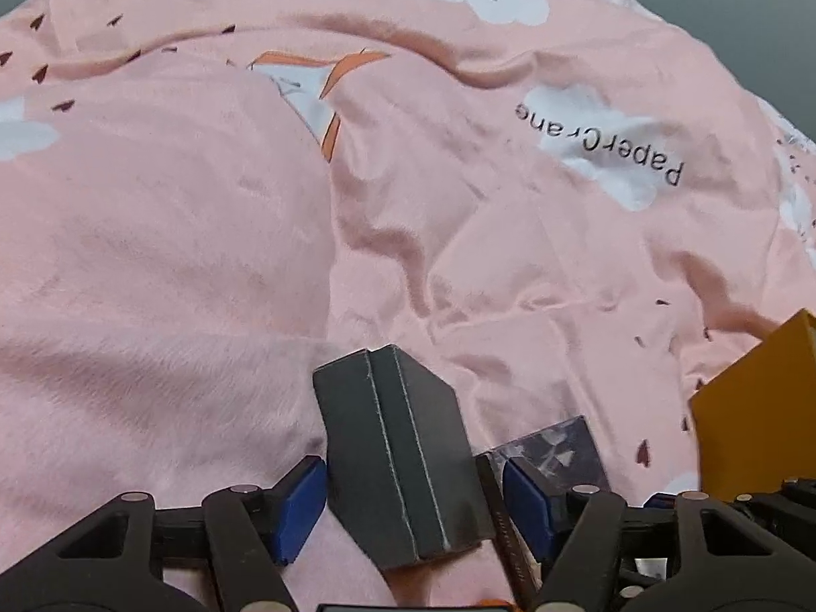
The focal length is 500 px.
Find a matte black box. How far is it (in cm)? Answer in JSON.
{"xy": [403, 464], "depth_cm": 15.7}
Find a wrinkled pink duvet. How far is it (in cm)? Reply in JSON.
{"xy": [145, 278], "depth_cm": 13.2}
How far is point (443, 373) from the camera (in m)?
0.25
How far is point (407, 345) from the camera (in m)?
0.26
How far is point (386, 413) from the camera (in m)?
0.16
